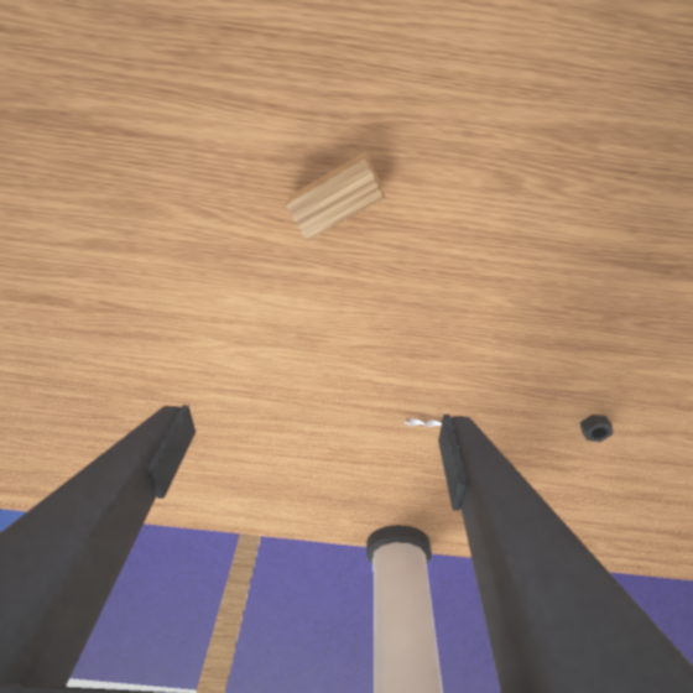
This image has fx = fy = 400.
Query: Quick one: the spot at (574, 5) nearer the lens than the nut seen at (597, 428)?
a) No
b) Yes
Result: b) Yes
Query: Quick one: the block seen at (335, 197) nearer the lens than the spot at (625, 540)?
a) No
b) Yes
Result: b) Yes
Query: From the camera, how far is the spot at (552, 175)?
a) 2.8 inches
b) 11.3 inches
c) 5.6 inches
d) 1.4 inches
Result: b) 11.3 inches
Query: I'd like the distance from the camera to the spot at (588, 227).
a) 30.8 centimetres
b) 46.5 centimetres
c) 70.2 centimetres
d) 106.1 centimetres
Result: a) 30.8 centimetres
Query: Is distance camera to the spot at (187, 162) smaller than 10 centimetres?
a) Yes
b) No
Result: b) No
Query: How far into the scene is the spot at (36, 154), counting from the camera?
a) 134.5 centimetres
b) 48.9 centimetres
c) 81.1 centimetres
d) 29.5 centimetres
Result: d) 29.5 centimetres
